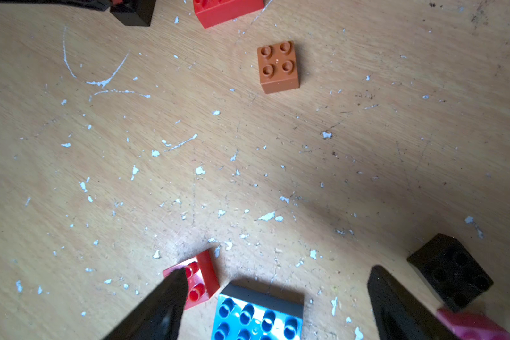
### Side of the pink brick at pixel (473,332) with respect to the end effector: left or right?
right

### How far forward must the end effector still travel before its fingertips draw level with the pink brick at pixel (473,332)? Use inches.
0.5 inches

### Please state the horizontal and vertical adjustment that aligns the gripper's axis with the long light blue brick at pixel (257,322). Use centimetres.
1.1 centimetres left / 7.9 centimetres down

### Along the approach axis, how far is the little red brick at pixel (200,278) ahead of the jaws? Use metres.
0.045 metres

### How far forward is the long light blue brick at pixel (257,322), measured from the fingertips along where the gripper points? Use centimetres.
2.5 centimetres

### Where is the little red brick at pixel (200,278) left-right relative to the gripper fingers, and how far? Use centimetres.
5.6 centimetres left

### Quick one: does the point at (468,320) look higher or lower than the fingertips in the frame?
lower

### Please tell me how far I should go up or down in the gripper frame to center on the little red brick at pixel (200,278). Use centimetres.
6.4 centimetres down

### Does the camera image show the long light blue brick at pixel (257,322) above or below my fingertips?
below

